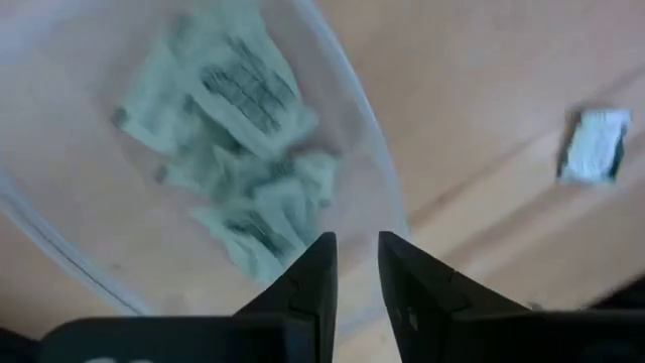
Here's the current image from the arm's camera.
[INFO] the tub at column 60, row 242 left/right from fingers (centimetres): left 12.0
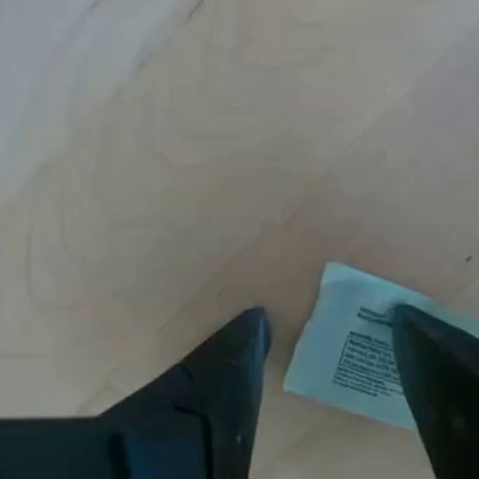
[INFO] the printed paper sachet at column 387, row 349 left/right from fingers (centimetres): right 1.5
